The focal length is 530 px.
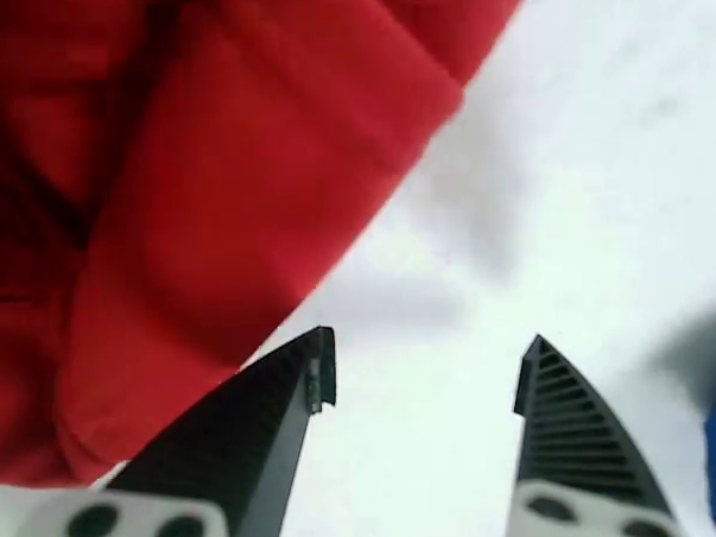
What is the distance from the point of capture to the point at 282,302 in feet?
0.406

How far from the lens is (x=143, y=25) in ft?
0.361

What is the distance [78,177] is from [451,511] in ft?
0.465

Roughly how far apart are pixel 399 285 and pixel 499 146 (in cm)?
4.1

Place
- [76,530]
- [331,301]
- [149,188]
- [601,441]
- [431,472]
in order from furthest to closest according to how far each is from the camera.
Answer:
[431,472] → [331,301] → [149,188] → [601,441] → [76,530]

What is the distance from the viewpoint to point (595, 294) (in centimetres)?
13.2

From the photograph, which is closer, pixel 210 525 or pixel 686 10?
pixel 210 525

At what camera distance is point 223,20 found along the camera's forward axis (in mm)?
100

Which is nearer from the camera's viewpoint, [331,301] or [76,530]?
[76,530]

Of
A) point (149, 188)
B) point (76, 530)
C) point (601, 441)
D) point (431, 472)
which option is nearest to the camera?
point (76, 530)

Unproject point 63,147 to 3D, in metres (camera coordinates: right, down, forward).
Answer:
(-0.066, -0.027, 0.122)

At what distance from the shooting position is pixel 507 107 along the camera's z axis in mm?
113

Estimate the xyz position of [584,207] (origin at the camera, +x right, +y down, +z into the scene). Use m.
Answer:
(0.052, -0.014, 0.122)

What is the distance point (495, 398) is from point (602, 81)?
0.276 feet

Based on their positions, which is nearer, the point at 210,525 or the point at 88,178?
the point at 210,525

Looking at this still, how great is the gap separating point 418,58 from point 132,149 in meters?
0.064

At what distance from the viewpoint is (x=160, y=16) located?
10.9 cm

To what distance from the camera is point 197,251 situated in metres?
0.118

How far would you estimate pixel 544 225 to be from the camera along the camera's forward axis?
4.90 inches

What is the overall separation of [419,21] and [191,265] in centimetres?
6.9

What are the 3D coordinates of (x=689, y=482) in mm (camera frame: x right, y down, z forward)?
(99, 64, 158)

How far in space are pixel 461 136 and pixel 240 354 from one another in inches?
2.86

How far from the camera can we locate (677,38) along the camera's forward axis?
106 millimetres
